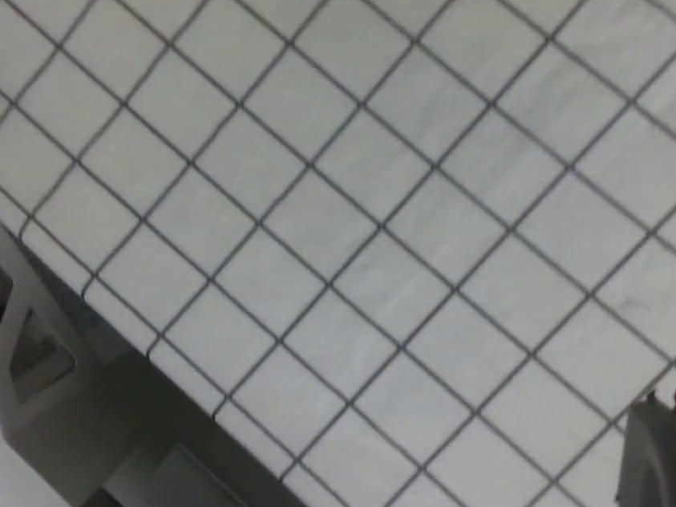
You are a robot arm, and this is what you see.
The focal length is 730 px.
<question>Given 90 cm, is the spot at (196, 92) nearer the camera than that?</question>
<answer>Yep.</answer>
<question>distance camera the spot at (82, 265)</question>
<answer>40.0 cm.</answer>
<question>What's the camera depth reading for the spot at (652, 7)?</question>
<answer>32.8 cm.</answer>
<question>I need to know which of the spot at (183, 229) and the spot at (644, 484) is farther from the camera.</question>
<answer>The spot at (183, 229).</answer>
